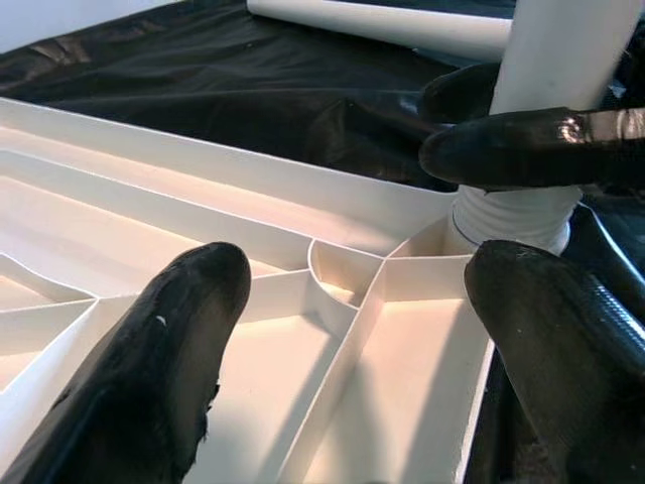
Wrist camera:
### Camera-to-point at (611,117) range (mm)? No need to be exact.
124

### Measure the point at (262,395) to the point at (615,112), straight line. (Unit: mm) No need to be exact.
161

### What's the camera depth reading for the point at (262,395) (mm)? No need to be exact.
169

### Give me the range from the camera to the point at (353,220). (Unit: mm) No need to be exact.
231

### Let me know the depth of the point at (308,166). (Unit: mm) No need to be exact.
225

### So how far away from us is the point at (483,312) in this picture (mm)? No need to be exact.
97

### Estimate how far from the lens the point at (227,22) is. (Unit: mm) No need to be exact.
560

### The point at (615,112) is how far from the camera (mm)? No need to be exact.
124

